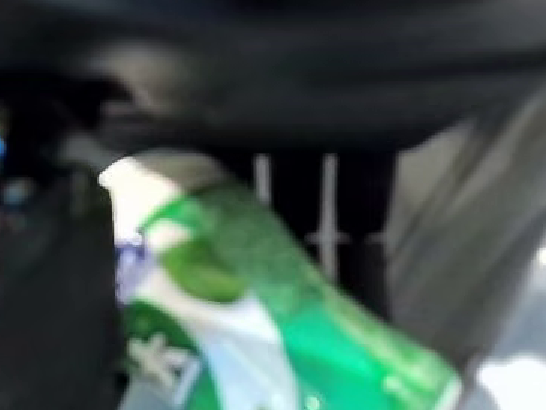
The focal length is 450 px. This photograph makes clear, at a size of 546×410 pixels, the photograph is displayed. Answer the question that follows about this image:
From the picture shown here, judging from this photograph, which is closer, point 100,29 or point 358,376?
point 100,29

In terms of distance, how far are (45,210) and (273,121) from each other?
0.033 meters

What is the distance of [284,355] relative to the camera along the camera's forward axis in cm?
8.2

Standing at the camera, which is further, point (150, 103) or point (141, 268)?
point (141, 268)

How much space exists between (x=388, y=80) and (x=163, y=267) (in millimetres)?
55

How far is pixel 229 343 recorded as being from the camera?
8.3cm

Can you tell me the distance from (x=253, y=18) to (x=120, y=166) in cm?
4.8

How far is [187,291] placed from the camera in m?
0.087

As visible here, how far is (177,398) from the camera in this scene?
3.33 inches

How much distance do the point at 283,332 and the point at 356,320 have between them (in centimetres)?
1.6

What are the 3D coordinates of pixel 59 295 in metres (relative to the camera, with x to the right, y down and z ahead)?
(-0.030, 0.013, 0.064)

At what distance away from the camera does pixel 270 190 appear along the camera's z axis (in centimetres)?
11.0

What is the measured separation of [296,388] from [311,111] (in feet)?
0.161

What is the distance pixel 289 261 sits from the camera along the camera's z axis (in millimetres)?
94

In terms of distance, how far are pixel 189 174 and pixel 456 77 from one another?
5.9cm

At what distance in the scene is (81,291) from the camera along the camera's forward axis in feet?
0.224

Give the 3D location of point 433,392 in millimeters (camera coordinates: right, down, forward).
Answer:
(29, 34, 78)

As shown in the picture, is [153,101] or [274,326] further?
[274,326]

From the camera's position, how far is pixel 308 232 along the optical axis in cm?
11.7

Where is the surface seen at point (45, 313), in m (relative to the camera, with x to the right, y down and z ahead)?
(-0.031, 0.015, 0.062)

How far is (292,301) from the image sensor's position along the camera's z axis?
8.8cm
